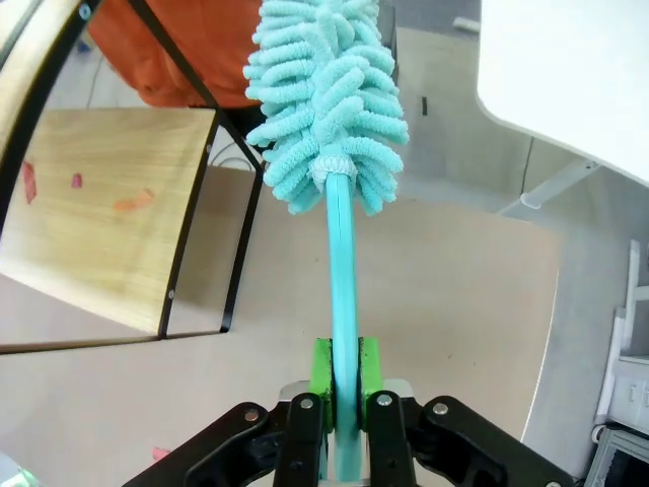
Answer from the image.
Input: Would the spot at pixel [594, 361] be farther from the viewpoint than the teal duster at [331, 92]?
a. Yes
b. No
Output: a. Yes
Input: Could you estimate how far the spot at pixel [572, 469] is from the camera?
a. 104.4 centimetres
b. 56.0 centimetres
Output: a. 104.4 centimetres
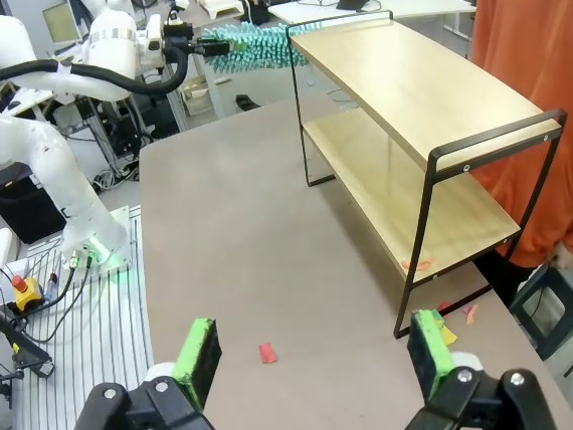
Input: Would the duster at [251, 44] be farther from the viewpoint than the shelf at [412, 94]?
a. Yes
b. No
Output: a. Yes
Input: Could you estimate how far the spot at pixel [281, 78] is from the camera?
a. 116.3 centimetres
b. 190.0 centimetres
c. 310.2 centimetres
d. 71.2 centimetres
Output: c. 310.2 centimetres
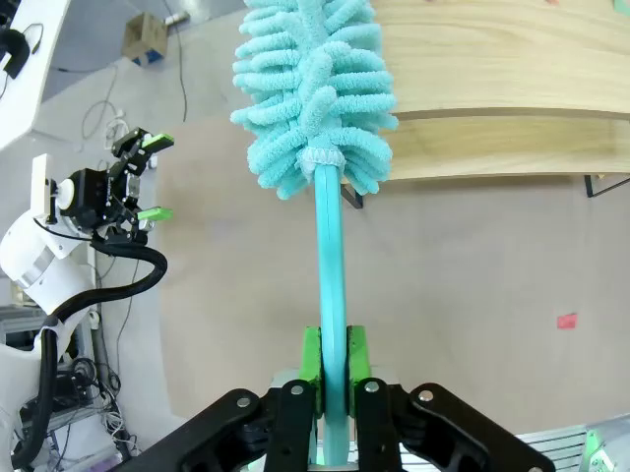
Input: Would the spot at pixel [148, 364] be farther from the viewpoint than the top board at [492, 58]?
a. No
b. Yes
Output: b. Yes
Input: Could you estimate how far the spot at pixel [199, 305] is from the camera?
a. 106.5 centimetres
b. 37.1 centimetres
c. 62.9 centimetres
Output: c. 62.9 centimetres
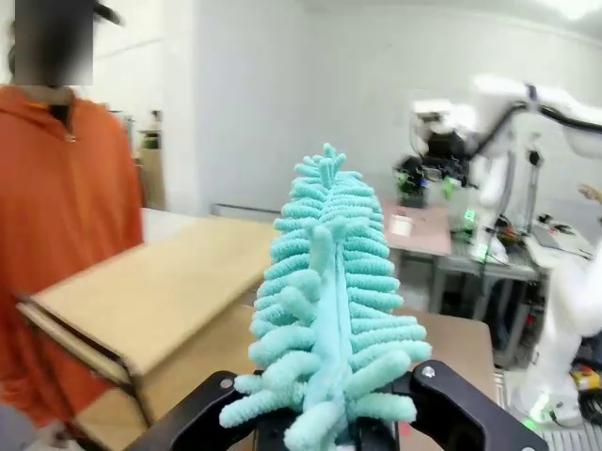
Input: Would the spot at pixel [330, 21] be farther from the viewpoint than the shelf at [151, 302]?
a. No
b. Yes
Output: b. Yes
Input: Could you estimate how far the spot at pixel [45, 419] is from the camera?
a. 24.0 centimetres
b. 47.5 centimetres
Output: b. 47.5 centimetres
